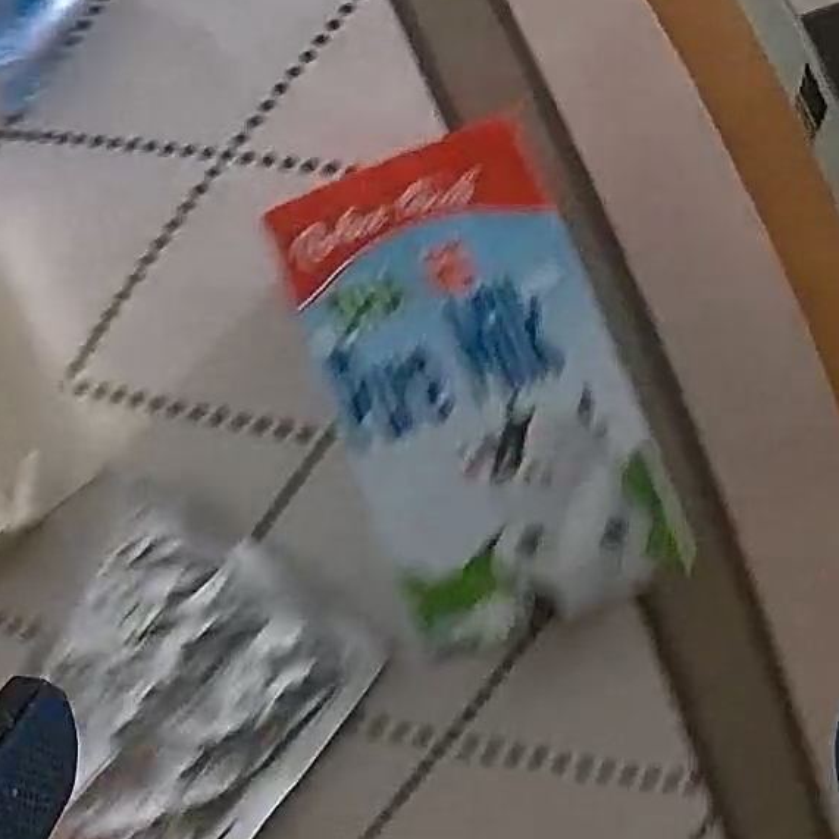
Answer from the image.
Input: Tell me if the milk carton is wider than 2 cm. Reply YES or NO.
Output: YES
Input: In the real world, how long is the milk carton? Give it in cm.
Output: 8.8 cm end to end.
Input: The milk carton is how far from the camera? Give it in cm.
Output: Estimated at 15.6 cm.
